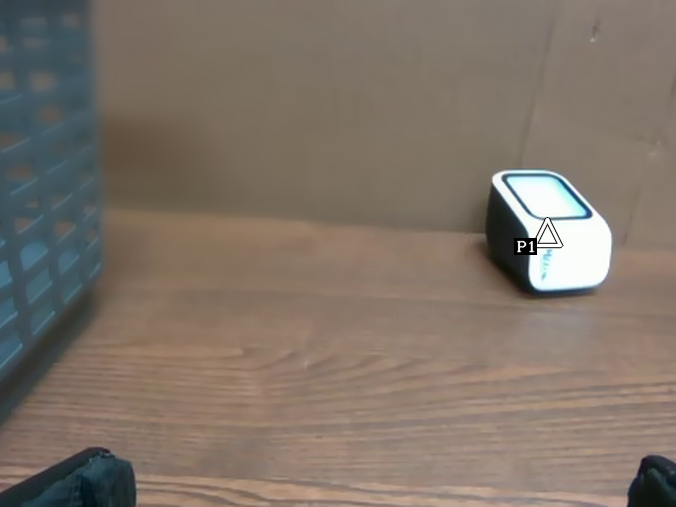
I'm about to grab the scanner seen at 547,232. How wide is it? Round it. approx. 12 cm
